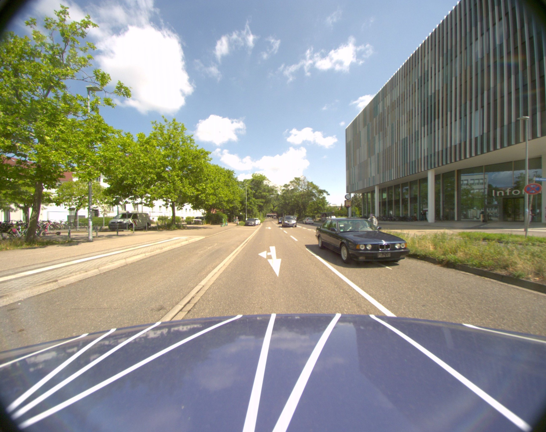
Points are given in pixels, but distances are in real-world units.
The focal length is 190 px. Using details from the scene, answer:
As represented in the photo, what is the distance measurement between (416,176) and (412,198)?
645cm

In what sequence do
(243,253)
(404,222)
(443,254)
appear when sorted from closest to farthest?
(443,254)
(243,253)
(404,222)

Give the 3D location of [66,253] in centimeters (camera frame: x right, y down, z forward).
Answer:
(-842, 142, 779)

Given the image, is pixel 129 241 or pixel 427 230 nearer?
pixel 129 241

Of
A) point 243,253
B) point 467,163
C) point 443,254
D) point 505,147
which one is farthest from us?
point 467,163

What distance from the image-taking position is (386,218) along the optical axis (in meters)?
39.6

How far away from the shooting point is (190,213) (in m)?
62.1

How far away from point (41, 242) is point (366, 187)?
169 ft

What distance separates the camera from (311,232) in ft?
61.6

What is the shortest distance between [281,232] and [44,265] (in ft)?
51.3

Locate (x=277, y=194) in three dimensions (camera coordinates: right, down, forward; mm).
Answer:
(969, -7600, 61599)

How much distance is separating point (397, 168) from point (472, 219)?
44.5 ft

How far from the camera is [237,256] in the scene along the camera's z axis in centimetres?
835

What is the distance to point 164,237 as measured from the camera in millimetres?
14091

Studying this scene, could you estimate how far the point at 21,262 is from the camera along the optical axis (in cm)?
616

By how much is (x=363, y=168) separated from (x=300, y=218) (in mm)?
28584

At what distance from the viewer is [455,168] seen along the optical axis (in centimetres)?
2807

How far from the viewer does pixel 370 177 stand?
1779 inches

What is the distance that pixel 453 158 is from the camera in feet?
81.5

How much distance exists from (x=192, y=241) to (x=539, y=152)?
36.5 m

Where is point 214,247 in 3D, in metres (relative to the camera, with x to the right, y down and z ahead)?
(-3.30, 1.60, 10.66)

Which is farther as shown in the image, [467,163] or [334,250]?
[467,163]

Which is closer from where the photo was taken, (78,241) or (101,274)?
(101,274)
